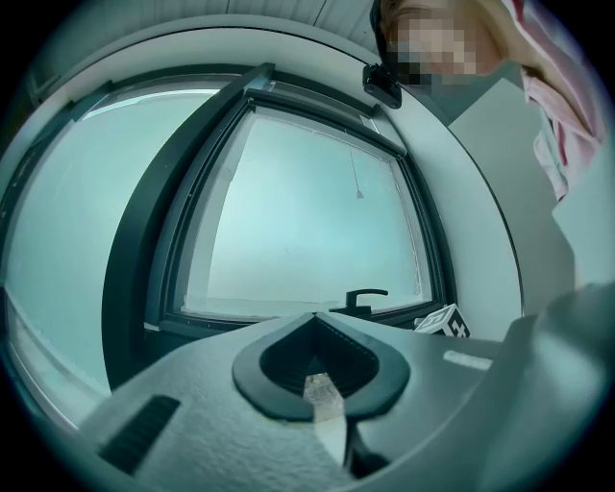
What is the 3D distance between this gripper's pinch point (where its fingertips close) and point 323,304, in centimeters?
25.5

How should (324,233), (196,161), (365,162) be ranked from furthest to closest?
(365,162)
(324,233)
(196,161)

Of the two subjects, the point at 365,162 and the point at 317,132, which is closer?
the point at 317,132

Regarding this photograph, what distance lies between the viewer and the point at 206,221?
307 mm

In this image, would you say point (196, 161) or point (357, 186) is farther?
point (357, 186)

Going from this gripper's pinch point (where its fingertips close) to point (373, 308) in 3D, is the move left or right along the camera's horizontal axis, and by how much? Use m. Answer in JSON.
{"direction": "right", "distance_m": 0.177}

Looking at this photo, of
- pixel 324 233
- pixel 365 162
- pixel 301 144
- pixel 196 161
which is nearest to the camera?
pixel 196 161

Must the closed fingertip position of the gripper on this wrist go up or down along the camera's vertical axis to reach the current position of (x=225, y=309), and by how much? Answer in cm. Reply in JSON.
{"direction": "down", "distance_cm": 8.6}

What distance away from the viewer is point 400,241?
0.527 m

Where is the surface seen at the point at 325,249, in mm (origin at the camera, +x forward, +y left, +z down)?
(396, -41, 13)

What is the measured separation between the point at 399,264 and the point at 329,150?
0.536m

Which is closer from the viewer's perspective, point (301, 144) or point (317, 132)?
point (301, 144)

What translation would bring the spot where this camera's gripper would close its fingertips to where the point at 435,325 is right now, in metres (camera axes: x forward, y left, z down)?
(0.032, -0.158, 0.054)

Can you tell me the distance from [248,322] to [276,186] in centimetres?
35.6

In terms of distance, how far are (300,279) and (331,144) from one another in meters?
0.583

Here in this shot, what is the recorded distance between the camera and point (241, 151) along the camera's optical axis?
400mm

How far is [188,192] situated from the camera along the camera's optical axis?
23.4 centimetres

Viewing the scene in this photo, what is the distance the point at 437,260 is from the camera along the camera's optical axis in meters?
0.456

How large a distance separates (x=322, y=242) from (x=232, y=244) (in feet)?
0.761

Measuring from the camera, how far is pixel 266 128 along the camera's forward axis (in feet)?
1.546

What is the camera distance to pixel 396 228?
543mm

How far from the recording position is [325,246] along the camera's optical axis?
39.9 centimetres

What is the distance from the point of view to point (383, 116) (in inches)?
31.62

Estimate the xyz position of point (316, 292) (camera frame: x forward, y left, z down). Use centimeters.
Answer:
(35.0, -1.5, 11.9)

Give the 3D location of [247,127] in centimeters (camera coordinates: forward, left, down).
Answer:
(43.9, 24.0, -44.9)

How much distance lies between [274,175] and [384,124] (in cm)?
99.3

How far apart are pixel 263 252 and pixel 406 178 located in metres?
0.737
